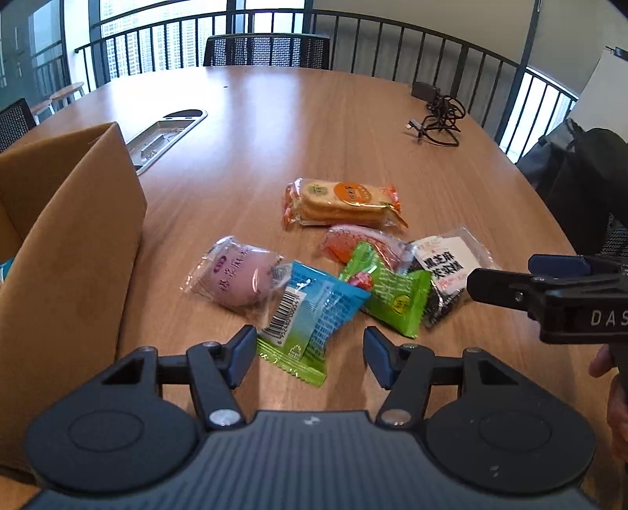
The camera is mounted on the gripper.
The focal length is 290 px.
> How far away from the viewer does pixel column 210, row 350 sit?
The picture puts pixel column 210, row 350 at a depth of 10.1 cm.
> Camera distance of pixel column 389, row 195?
The distance from the camera to pixel column 389, row 195 is 24.8 cm.
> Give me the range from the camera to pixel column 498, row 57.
Looking through the camera, pixel column 498, row 57 is about 106.9 cm away.
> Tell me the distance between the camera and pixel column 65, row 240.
The z-distance from the camera to pixel column 65, row 240 is 9.7 cm.
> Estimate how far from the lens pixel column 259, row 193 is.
The camera sees pixel column 259, row 193 at a depth of 27.0 cm.
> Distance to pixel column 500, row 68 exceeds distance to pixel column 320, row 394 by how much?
Seen from the camera, pixel column 500, row 68 lies further off than pixel column 320, row 394 by about 97.6 cm.
